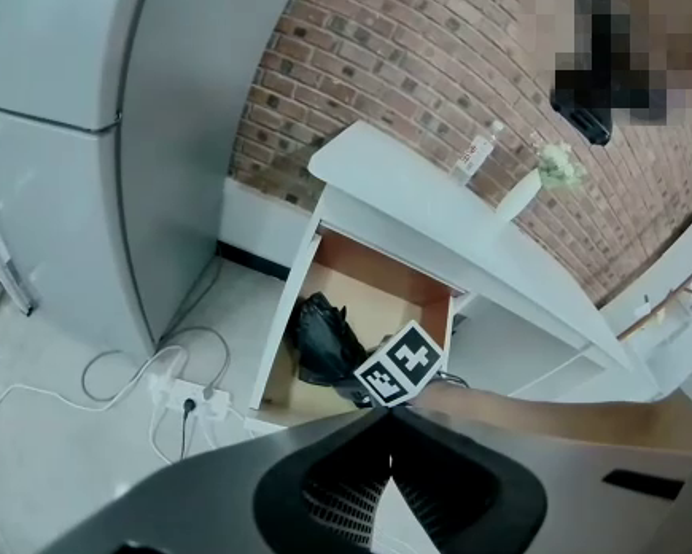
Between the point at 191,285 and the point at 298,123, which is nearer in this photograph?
the point at 298,123

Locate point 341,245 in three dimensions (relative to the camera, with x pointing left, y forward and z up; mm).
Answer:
(8, 398, 51)

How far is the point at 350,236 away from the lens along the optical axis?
367 mm

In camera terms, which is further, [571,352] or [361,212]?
[571,352]

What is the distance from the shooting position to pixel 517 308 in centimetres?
42.3

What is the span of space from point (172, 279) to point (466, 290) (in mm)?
782

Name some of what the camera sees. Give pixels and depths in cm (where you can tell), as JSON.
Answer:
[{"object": "bottle", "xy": [476, 148], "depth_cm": 57.6}, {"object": "umbrella", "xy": [320, 338]}, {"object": "drawer", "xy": [361, 268], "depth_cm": 44.2}]

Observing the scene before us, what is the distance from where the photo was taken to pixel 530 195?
2.014 feet

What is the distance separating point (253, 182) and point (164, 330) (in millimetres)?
591

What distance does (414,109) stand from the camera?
647 millimetres

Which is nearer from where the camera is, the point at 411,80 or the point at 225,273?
the point at 411,80

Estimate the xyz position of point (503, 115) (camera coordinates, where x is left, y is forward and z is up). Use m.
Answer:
(-0.488, 0.600, 0.540)

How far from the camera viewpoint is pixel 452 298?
44.0cm

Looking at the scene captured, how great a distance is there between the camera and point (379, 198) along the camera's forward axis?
280 millimetres

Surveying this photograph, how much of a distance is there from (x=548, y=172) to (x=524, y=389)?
0.742 meters

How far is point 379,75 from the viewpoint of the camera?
597 millimetres

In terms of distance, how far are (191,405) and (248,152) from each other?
0.817 m

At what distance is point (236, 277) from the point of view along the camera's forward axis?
3.248ft
